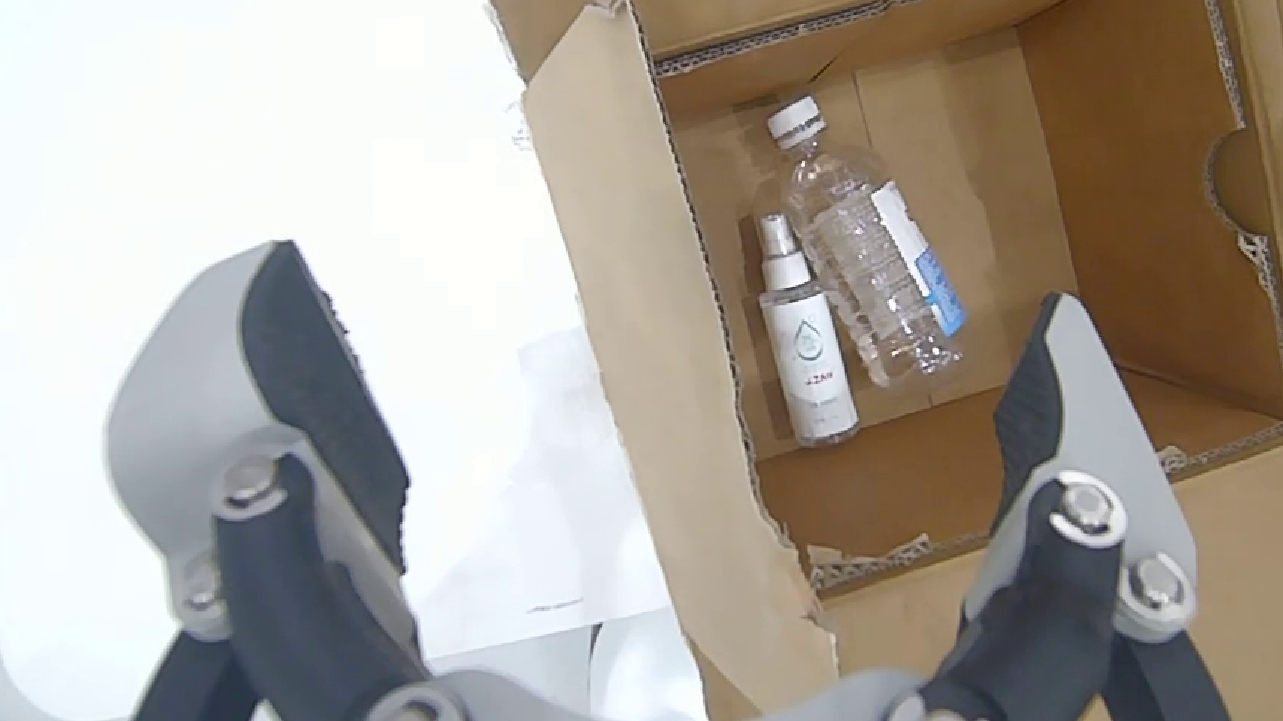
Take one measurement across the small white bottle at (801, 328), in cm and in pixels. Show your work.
Physical span ≈ 13.9 cm
Opposite edges: (771, 214), (831, 443)
Span in pixels = √((831 − 771)² + (443 − 214)²) = 237 px
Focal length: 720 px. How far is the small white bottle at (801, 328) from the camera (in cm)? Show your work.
Distance from the camera = focal length × physical span / span in pixels = 720 × 13.9 / 237 = 42.2 cm
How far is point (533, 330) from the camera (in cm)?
44.6
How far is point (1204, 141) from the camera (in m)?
0.333
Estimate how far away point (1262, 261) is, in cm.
31.7
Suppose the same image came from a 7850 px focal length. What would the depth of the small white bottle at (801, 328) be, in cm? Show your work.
Distance from the camera = focal length × physical span / span in pixels = 7850 × 13.9 / 237 = 460.4 cm
